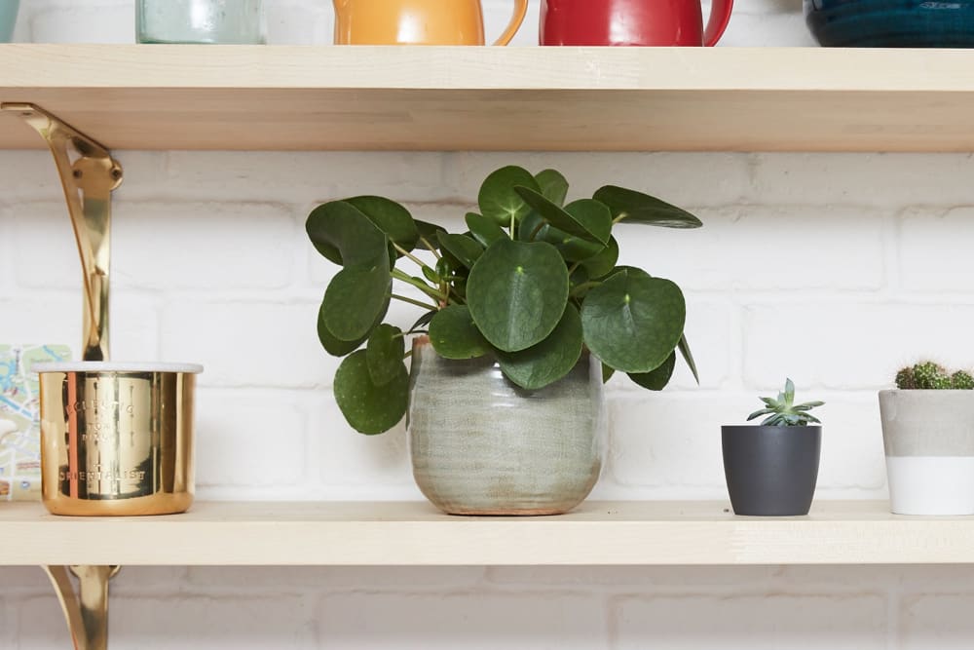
I'm checking: the point at x=842, y=534 further than 2 meters from the camera?
Nope.

How far is the white brick at x=334, y=578 located from the grey ceramic pot at x=504, y=437? [m] Number only.
0.285

Which object, the grey ceramic pot at x=504, y=437 or the white brick at x=334, y=578, has more distance to the camera?
white brick

Compute the norm of the vector from the point at x=588, y=28 to the pilea plant at x=496, y=289. [m] Number only.
0.205

What is the depth value of the matte black pot at x=771, y=468? [m] Number only.
1.117

Which object has the greater depth, the point at x=843, y=388 or the point at x=588, y=28?
point at x=843, y=388

What's the depth to the gold candle jar at x=117, y=438? [m] Number only.
1.128

Give me the depth of the pilea plant at x=496, y=289. [m] Number only.
1.062

